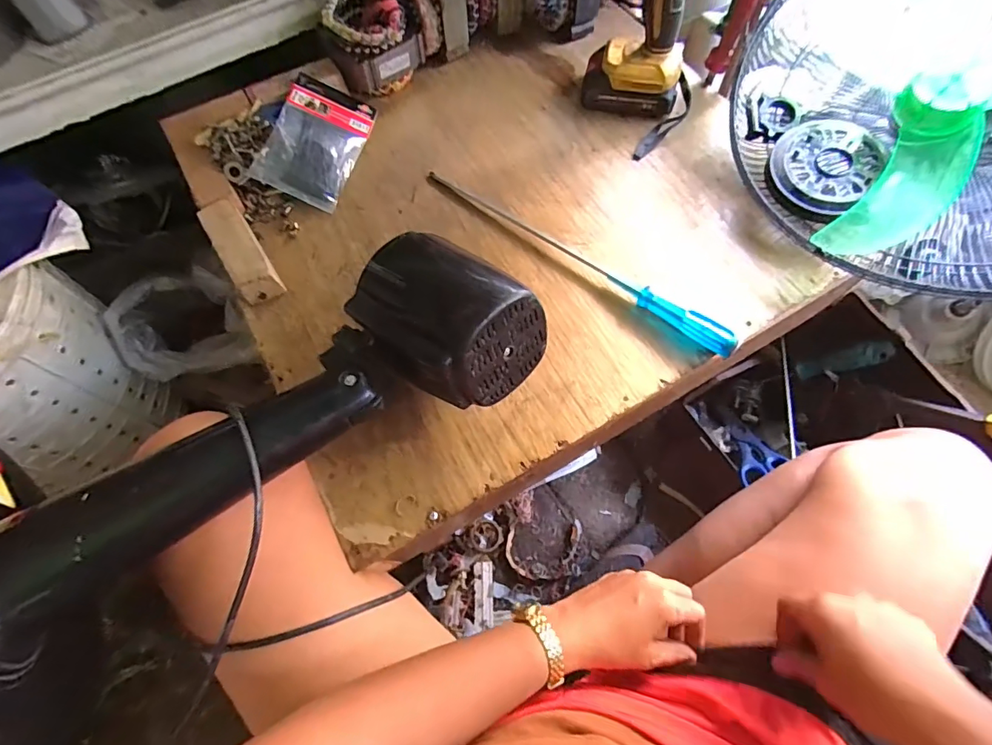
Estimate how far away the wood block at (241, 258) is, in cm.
51.9
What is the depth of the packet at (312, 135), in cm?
58.5
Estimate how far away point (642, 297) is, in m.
0.496
